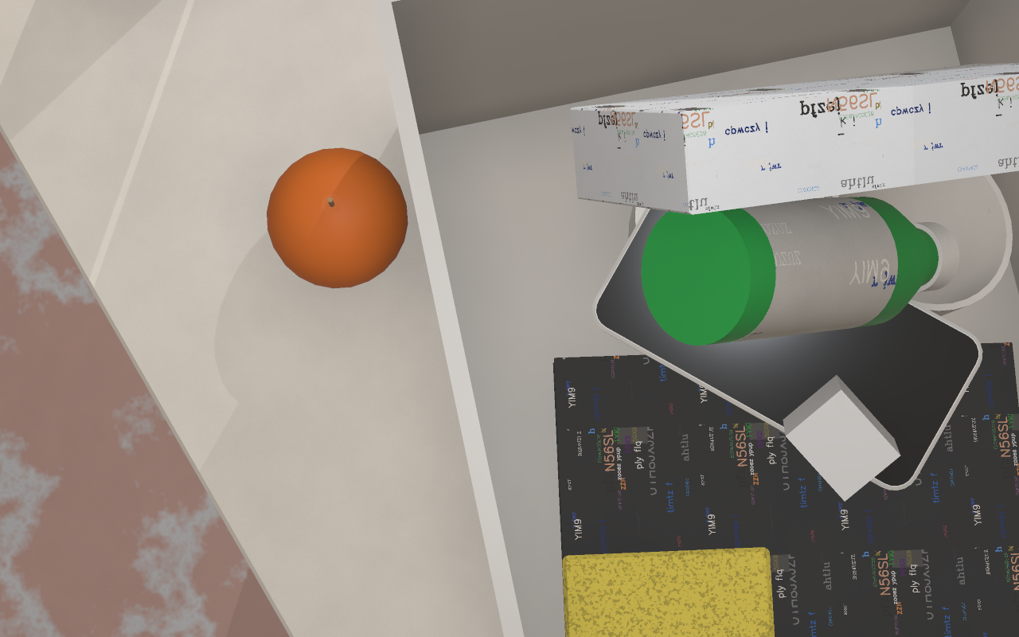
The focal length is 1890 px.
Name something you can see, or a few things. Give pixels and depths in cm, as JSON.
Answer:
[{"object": "block", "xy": [841, 438], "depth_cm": 78.0}]

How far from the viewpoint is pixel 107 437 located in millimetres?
1871

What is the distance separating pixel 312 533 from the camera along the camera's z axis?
0.948 meters

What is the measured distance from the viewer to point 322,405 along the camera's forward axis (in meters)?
0.958

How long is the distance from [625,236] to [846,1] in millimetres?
164

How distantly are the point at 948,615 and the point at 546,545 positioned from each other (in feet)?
0.649

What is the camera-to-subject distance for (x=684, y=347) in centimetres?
81.9

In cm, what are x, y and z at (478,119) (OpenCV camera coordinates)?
(-1.6, -10.2, 97.3)

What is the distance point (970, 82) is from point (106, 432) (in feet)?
4.287

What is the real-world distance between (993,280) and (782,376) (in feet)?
0.351

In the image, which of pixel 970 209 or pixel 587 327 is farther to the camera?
pixel 587 327

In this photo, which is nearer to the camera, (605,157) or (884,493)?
(605,157)

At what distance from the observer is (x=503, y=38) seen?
0.843 meters

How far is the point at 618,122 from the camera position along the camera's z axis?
2.365 feet

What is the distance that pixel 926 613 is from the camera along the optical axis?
0.904m

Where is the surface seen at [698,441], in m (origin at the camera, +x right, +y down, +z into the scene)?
(0.092, 0.060, 0.920)

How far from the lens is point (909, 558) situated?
0.910 metres

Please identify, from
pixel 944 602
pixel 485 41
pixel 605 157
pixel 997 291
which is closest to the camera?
pixel 605 157
